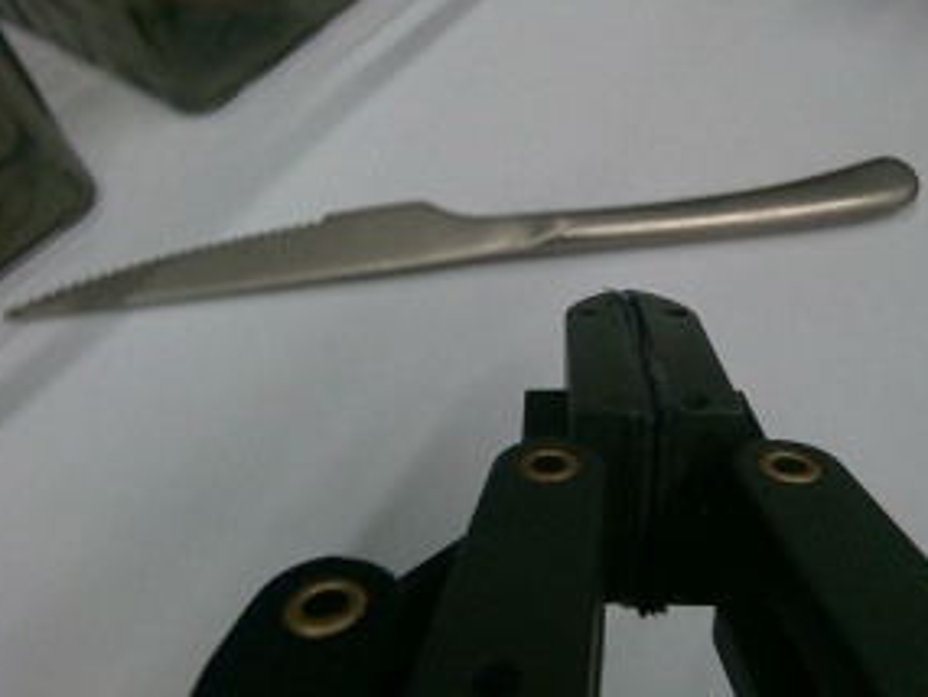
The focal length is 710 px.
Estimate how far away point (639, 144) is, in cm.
20.8
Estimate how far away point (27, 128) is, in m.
0.154
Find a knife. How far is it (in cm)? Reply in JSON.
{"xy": [408, 236], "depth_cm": 18.0}
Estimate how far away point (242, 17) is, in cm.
19.3
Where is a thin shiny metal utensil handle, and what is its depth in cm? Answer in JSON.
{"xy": [864, 190], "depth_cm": 19.8}
